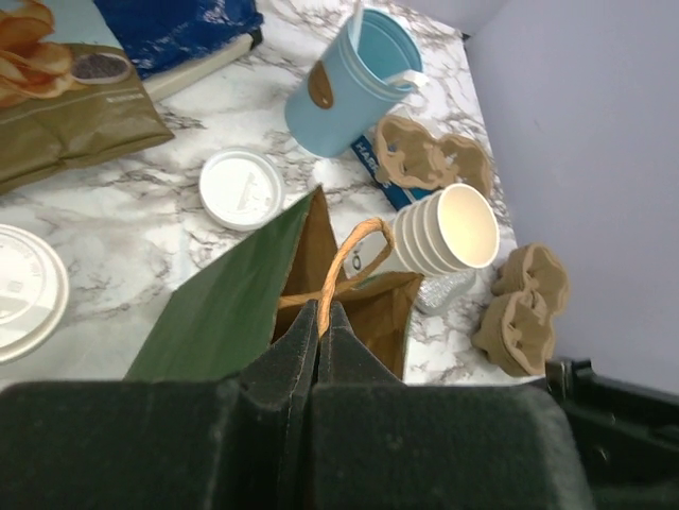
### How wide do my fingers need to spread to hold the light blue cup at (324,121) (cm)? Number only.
9.6

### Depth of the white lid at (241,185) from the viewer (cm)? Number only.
46.5

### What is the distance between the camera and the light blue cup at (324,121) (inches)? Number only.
19.9

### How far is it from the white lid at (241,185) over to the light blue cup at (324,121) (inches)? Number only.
5.2

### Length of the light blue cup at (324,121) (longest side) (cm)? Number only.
18.5

